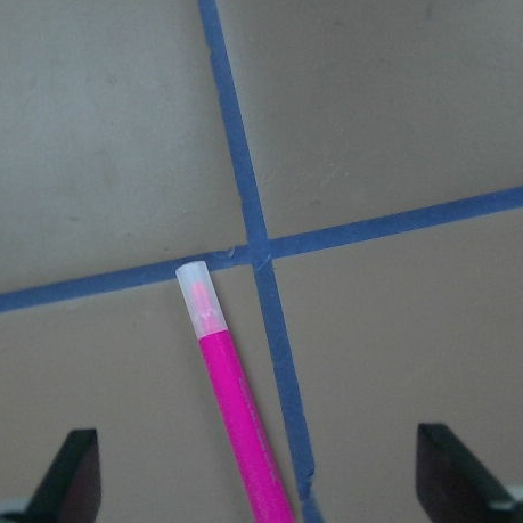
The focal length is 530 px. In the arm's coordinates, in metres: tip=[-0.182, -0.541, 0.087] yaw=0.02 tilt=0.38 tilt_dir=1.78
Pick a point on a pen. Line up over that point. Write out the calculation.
Pen: pixel (247, 436)
Going straight down, the gripper lands at: (257, 423)
Offset right in the picture ≈ -0.005 m
Offset up in the picture ≈ -0.006 m
Picture right, in the arm's axes = (cos(yaw), sin(yaw)) = (cos(0.02), sin(0.02)) = (1.000, 0.020)
Picture up, in the arm's axes = (-sin(yaw), cos(yaw)) = (-0.020, 1.000)
Move = offset right · picture right + offset up · picture up = -0.005 · (1.000, 0.020) + (-0.006) · (-0.020, 1.000) = (-0.005, -0.006) m
Goal = tip + move = (-0.182, -0.541) + (-0.005, -0.006) = (-0.187, -0.547) m
Distance to move = √((-0.005)² + (-0.006)²) = 0.008 m
Lined up to begin with (within 0.02 m)? 0.008 < 0.02, so yes
